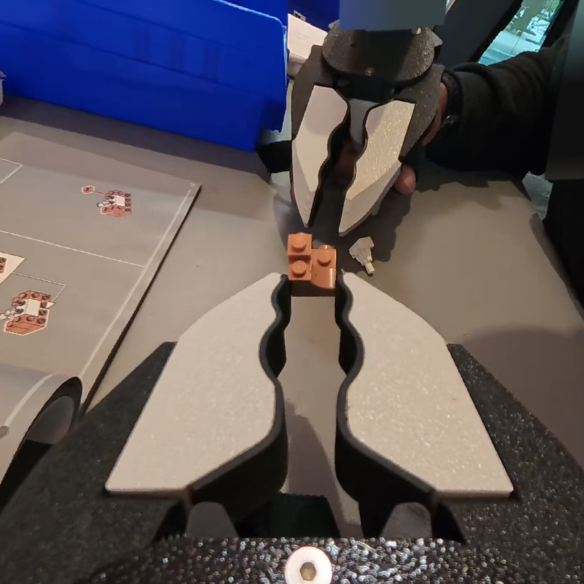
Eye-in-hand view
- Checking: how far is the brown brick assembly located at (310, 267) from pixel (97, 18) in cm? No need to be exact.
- 25 centimetres
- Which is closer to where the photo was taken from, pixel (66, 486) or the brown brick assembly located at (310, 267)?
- pixel (66, 486)
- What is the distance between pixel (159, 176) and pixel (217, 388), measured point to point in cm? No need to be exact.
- 24 centimetres
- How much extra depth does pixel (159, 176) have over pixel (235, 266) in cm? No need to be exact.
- 4 centimetres
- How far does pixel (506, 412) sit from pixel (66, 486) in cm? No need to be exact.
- 8 centimetres
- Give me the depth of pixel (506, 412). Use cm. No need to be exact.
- 7 centimetres
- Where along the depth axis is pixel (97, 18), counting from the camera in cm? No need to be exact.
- 27 centimetres
